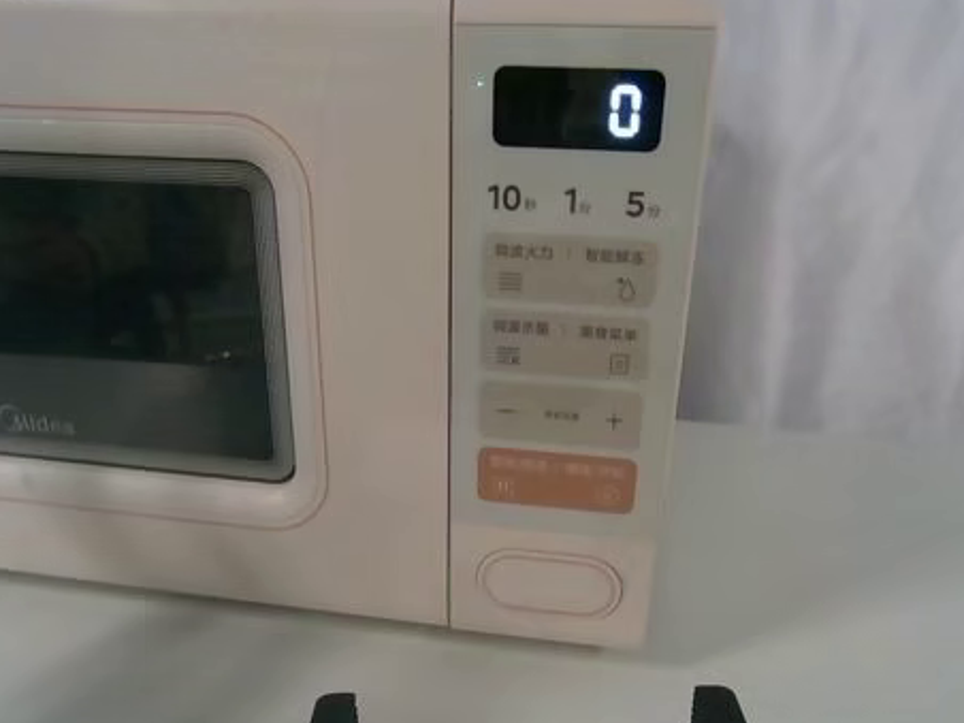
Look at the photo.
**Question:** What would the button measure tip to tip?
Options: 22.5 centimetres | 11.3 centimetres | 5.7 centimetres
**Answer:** 5.7 centimetres

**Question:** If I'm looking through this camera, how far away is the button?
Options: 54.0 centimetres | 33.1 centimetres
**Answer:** 33.1 centimetres

